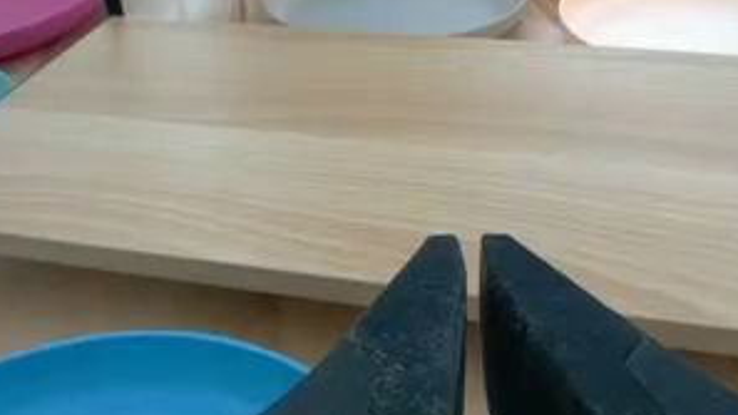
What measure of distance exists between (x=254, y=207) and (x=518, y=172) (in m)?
0.098

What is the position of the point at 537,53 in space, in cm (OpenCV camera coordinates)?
(8.2, -7.5, 38.3)

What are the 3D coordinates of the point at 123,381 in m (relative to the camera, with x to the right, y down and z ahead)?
(-0.079, 0.055, 0.268)

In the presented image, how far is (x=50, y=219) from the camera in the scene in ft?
0.990

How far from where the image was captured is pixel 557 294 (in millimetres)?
86

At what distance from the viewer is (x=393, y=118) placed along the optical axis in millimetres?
341

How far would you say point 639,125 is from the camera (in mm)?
321

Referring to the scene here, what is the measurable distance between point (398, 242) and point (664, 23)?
330 mm

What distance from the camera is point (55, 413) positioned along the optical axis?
0.266m

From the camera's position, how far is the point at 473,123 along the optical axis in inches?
13.09

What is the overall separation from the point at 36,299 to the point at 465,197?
18.0 cm

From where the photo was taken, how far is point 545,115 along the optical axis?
1.095ft

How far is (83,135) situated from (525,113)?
189mm

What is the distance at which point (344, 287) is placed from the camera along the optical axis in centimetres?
26.4

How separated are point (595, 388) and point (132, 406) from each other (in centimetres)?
22.7

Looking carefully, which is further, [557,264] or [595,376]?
[557,264]

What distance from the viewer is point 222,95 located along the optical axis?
0.369 meters

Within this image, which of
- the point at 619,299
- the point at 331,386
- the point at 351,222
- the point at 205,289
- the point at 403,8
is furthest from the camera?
the point at 403,8

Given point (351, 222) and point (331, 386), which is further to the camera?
point (351, 222)

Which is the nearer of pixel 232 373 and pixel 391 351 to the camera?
pixel 391 351

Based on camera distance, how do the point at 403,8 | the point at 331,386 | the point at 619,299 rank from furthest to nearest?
the point at 403,8 → the point at 619,299 → the point at 331,386

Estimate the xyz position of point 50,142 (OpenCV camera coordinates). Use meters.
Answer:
(-0.134, -0.028, 0.345)

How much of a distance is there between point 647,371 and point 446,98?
0.290m
